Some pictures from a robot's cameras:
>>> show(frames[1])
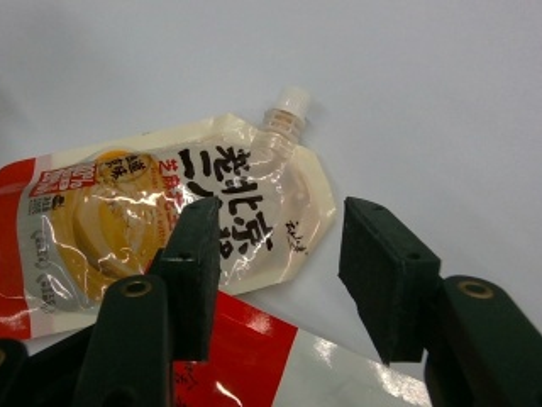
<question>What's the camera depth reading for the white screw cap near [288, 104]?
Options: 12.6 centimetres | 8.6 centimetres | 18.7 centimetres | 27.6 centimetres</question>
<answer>18.7 centimetres</answer>
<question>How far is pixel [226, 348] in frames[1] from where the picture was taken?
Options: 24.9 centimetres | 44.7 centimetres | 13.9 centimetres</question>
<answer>13.9 centimetres</answer>
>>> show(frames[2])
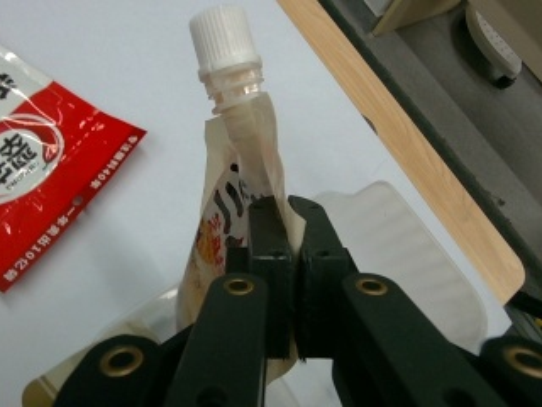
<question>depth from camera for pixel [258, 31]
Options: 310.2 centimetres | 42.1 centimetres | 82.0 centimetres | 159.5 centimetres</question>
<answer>42.1 centimetres</answer>
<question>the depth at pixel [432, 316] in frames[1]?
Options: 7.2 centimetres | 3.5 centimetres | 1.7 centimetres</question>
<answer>7.2 centimetres</answer>
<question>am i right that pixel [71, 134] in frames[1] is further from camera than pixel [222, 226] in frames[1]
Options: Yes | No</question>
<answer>Yes</answer>
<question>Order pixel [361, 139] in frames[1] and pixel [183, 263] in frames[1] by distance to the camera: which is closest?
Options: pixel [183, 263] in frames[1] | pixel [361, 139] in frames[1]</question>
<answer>pixel [183, 263] in frames[1]</answer>
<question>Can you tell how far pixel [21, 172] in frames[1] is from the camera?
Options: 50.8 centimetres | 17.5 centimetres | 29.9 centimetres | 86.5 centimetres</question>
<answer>17.5 centimetres</answer>
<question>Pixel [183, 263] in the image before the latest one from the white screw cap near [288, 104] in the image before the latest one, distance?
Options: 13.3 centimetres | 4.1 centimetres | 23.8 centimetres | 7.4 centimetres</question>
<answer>13.3 centimetres</answer>
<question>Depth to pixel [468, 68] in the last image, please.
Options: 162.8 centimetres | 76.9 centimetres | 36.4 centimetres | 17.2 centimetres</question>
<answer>162.8 centimetres</answer>
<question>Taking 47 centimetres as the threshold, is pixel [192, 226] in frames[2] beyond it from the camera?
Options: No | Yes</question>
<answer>No</answer>
